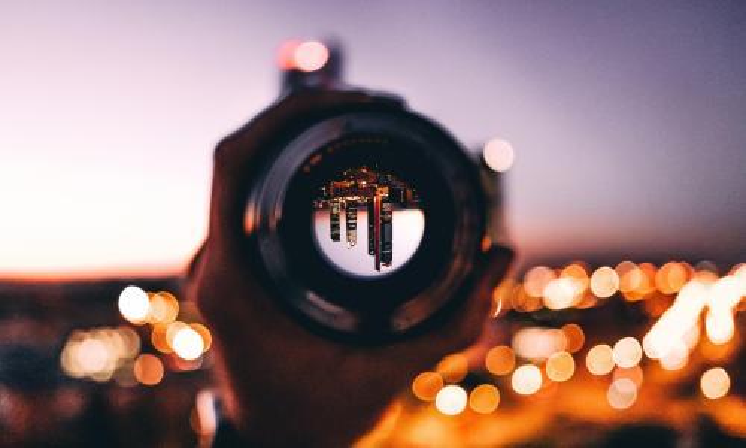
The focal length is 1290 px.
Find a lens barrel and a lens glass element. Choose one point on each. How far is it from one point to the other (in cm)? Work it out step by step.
Lens barrel: at (367, 223), depth ≈ 40.8 cm
Lens glass element: at (367, 221), depth ≈ 40.8 cm
Offset across the image ≈ 0.0 cm
Depth offset = 40.8 - 40.8 = 0.0 cm
Total distance = √(offset across the image² + depth offset²) = √(0.0² + 0.0²) = 0.0 cm
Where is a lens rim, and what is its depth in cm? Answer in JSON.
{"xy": [405, 302], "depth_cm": 39.9}
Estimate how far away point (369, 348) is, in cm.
39.9
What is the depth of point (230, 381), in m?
0.396
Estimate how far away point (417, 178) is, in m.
0.405
